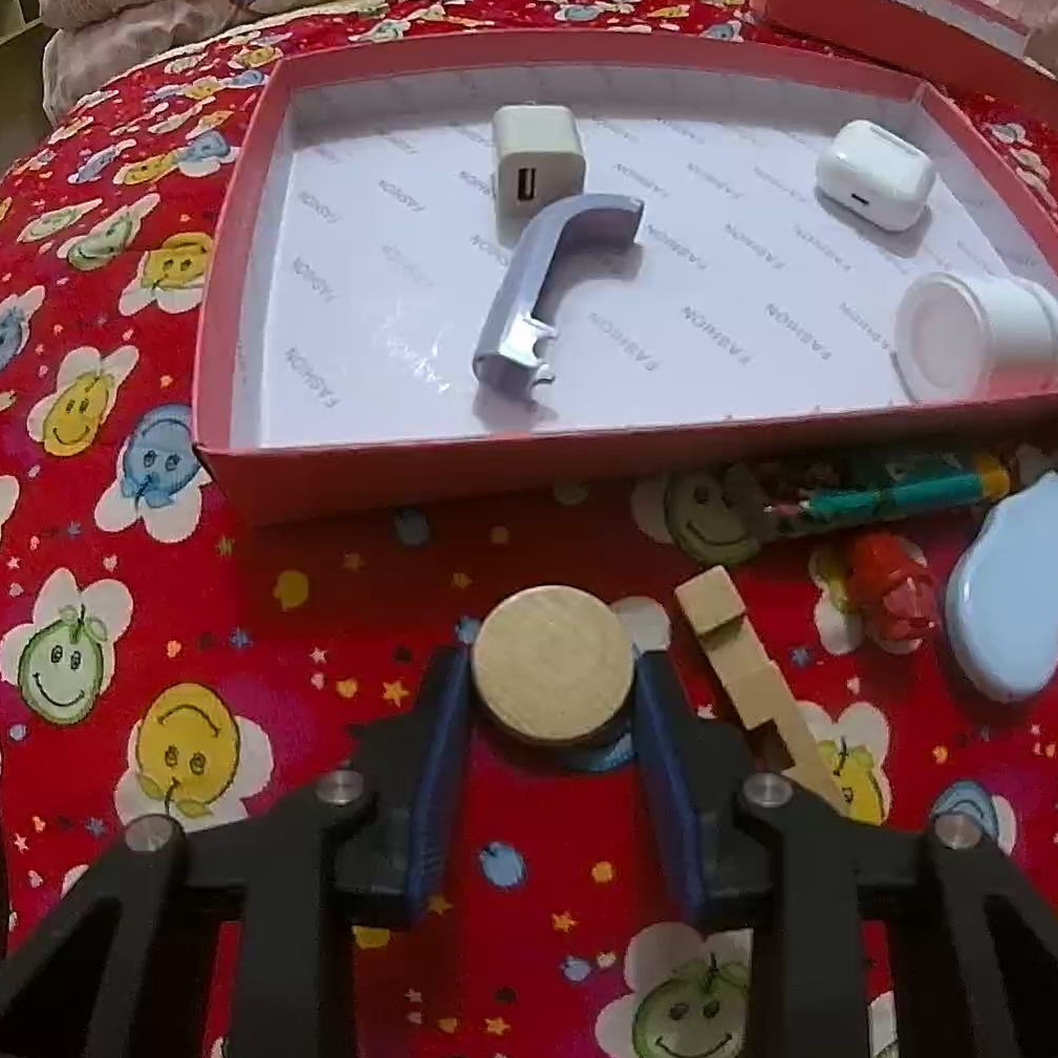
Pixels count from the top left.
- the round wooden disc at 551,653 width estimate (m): 0.030
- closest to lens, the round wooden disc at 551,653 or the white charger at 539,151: round wooden disc
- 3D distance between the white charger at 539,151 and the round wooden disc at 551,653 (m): 0.132
